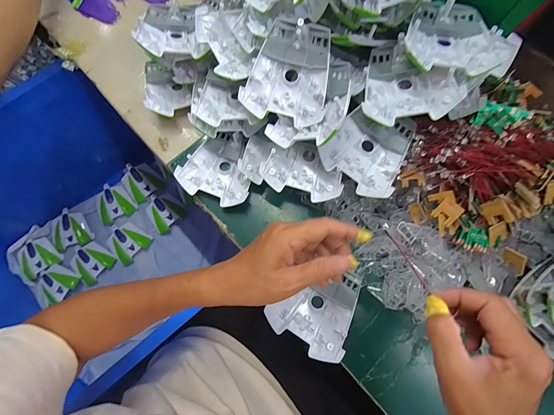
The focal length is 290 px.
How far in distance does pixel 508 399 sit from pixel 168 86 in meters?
0.508

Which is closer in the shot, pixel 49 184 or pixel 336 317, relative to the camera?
pixel 336 317

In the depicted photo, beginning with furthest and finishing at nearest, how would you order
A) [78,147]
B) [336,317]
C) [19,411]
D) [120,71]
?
[78,147], [120,71], [336,317], [19,411]

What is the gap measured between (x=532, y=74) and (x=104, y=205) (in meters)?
0.878

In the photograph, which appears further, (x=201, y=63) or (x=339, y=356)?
(x=201, y=63)

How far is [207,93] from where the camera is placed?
0.393 metres

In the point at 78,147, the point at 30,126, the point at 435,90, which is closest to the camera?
the point at 435,90

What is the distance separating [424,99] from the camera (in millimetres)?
331

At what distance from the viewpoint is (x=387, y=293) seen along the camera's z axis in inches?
14.07

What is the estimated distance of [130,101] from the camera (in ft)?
1.457

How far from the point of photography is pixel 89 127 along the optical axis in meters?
0.685

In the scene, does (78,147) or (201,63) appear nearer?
(201,63)

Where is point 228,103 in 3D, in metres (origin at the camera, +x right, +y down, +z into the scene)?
(-0.066, -0.141, 0.396)

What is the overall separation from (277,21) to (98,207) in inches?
26.80

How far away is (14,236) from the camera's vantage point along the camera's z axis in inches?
28.63

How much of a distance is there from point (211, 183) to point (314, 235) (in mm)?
198

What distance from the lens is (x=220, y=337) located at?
18.54 inches

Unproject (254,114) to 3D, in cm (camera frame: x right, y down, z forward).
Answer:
(-2.7, -11.3, 35.5)

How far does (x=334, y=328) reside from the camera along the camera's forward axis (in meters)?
0.358

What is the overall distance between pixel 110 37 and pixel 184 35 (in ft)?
0.555

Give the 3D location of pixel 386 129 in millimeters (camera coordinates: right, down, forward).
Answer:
(135, -96, 361)

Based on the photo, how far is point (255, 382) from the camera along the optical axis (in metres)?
0.414

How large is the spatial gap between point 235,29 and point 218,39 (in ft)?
0.099
